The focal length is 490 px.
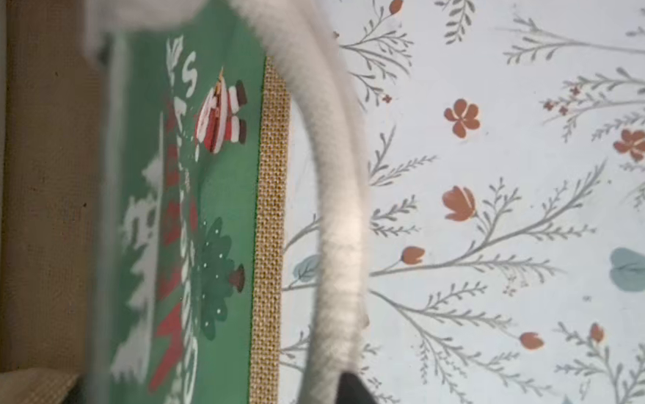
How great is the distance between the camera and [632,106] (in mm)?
262

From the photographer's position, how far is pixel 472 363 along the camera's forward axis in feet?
0.879

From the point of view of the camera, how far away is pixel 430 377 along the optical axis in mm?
268

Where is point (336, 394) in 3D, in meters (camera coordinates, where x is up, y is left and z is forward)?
(-0.029, -0.001, 0.090)

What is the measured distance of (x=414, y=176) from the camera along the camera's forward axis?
0.862 feet

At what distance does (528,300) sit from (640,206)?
64mm

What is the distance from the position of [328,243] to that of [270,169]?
0.544 ft

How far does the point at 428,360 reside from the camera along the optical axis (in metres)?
0.268

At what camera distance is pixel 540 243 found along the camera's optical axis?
0.871 feet

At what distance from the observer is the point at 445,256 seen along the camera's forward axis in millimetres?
265

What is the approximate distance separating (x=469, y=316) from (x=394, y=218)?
0.176 feet

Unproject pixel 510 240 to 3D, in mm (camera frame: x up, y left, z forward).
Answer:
(-15, -85, 265)

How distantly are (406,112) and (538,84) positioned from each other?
62 mm

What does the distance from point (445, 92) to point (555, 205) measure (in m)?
0.070

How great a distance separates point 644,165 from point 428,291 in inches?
4.38

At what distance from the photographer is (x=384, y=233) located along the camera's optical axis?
0.867 ft

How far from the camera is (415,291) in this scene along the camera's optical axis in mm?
266

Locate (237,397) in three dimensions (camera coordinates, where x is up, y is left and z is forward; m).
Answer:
(-0.090, 0.045, 0.259)
